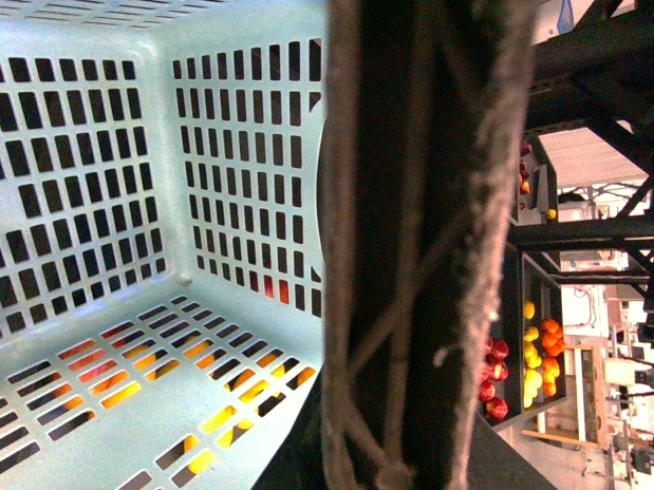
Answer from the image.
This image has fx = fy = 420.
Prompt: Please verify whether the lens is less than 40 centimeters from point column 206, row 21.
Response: yes

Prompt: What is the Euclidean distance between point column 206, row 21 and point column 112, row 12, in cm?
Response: 4.6 centimeters

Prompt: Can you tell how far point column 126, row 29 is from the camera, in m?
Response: 0.233 meters

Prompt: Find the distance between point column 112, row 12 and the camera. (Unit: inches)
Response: 8.4 inches

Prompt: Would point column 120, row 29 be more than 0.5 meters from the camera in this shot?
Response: no

